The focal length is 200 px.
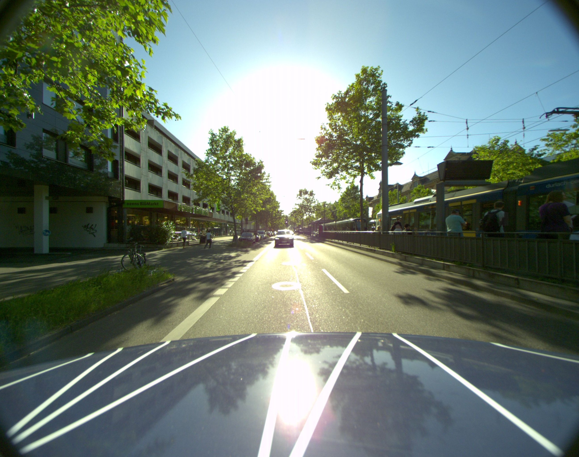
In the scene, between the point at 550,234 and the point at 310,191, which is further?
the point at 310,191

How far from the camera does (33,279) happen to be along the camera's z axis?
6.82m

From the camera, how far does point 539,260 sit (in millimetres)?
4077

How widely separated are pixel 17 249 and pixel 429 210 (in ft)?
98.1

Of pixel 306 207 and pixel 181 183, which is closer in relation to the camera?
pixel 181 183

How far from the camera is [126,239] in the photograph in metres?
16.5

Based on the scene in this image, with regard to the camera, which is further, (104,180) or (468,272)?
(104,180)

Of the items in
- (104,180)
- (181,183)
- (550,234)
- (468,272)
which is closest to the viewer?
(550,234)

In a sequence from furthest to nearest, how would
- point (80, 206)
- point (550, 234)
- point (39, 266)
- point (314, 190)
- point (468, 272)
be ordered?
point (314, 190) > point (80, 206) > point (39, 266) > point (468, 272) > point (550, 234)

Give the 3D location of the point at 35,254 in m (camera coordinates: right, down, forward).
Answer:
(-15.50, 1.42, 12.35)

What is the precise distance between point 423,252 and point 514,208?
159 inches

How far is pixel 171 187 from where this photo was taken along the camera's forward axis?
28.7m

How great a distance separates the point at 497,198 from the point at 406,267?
16.1 feet

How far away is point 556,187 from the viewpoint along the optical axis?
6559mm

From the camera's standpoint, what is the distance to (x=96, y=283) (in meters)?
5.68

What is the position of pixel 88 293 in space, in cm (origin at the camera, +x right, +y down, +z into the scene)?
(-487, 150, 490)

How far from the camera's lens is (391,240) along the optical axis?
31.7ft

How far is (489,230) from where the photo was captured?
203 inches

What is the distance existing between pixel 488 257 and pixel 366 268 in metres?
3.93

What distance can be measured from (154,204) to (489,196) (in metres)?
21.6

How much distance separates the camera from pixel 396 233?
31.6ft

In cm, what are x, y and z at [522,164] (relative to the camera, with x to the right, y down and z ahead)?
(1705, -486, 1495)

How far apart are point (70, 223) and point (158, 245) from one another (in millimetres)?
7159
